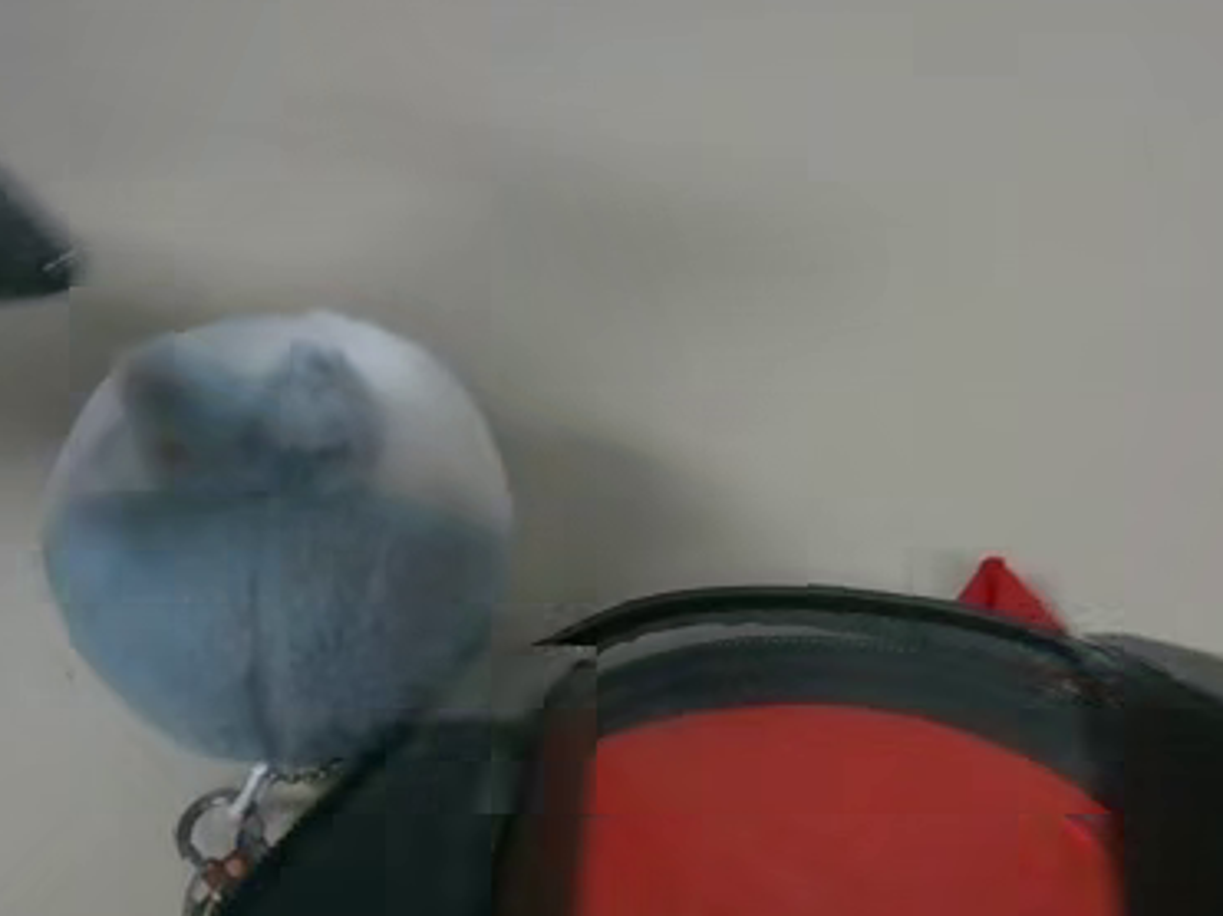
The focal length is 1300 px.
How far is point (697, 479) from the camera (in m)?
0.252
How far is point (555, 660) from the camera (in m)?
0.092
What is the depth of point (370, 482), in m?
0.191
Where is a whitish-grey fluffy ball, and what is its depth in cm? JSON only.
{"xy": [278, 532], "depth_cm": 18.6}
